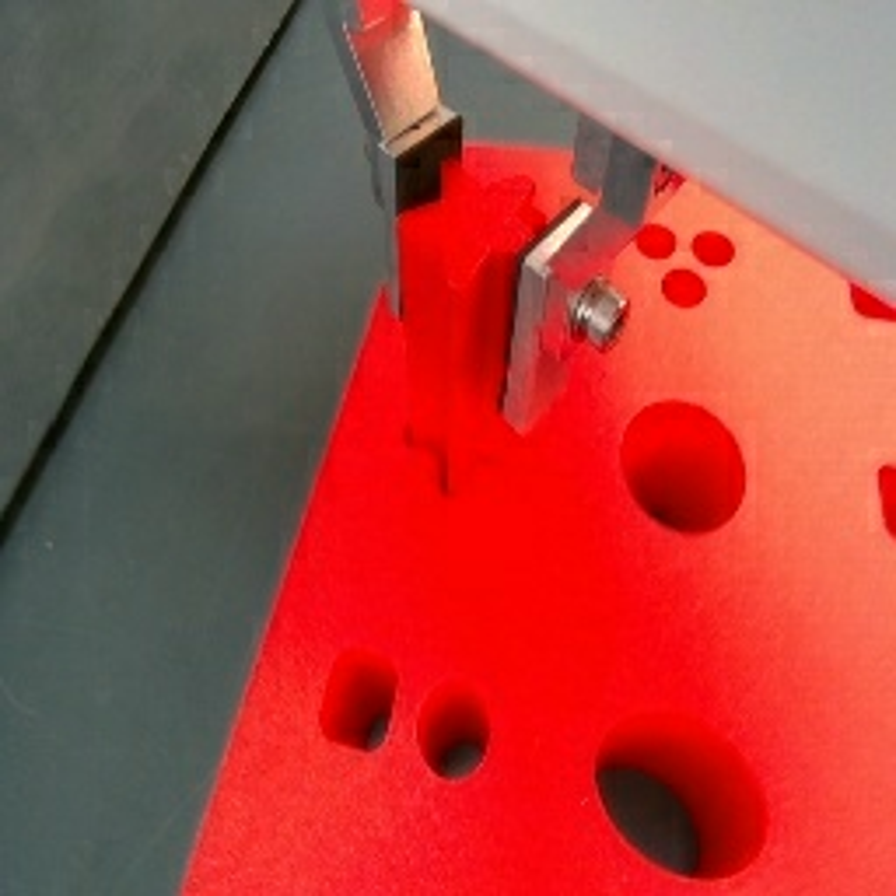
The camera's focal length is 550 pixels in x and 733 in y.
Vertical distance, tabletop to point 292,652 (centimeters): 5
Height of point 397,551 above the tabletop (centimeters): 5
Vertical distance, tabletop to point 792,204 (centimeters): 14
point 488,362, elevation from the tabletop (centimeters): 9
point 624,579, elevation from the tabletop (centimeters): 5
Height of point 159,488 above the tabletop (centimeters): 0
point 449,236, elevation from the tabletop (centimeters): 11
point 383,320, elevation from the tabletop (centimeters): 5
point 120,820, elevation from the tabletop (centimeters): 0
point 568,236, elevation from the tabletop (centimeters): 11
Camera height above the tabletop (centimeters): 19
